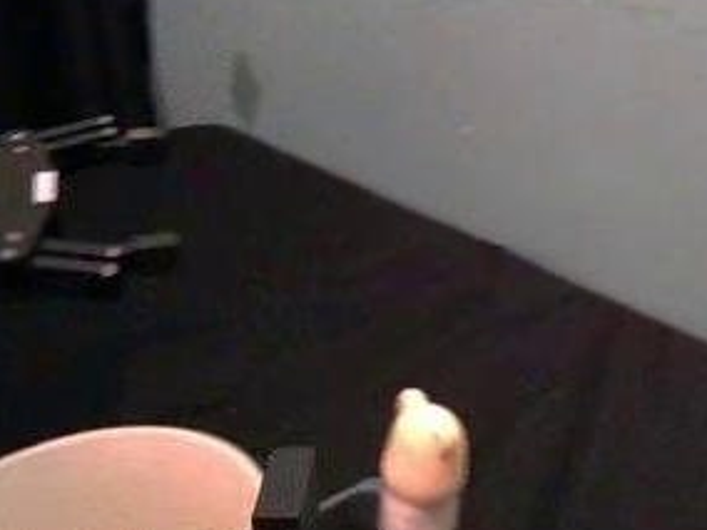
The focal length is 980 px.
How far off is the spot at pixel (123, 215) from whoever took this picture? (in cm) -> 79.5 centimetres.
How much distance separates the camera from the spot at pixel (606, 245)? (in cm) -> 57.5 centimetres.
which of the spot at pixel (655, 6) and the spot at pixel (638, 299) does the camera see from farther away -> The spot at pixel (638, 299).
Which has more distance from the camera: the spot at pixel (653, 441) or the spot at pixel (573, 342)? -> The spot at pixel (573, 342).
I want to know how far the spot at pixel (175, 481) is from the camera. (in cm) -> 38.2 centimetres.
